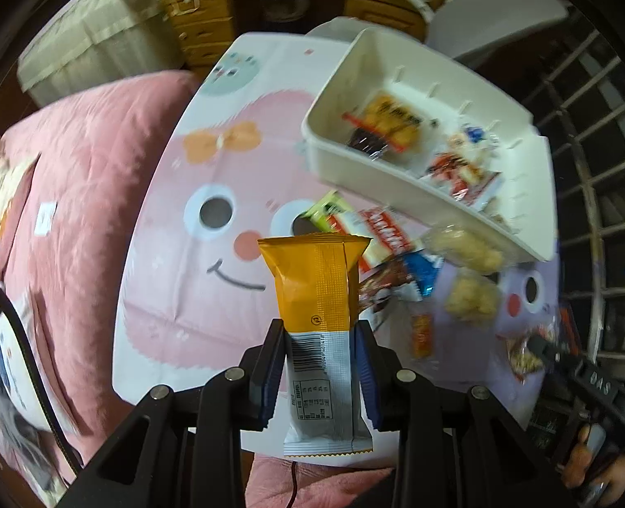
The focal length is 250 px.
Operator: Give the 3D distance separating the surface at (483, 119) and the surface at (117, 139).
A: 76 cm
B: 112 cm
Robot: A
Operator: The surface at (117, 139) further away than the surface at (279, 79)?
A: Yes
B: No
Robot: A
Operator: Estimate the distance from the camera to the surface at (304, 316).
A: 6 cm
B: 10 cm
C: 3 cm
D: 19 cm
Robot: B
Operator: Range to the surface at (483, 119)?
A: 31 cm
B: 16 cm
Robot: A
